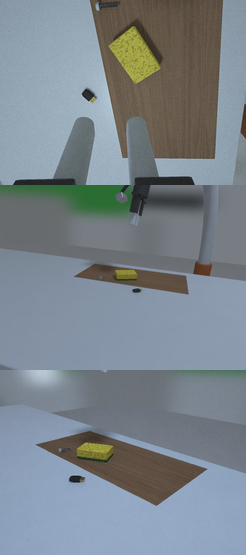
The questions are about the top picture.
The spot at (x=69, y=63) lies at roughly 34.1 centimetres from the camera.
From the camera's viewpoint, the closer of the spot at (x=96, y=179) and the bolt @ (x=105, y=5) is the bolt @ (x=105, y=5).
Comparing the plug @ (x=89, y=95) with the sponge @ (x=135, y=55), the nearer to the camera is the sponge.
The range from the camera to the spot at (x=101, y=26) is 29.9 centimetres.
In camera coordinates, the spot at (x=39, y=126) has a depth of 42.7 centimetres.
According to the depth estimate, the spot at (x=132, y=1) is 27.4 centimetres from the camera.
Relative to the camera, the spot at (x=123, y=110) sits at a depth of 36.0 centimetres.
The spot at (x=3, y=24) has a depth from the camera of 33.5 centimetres.
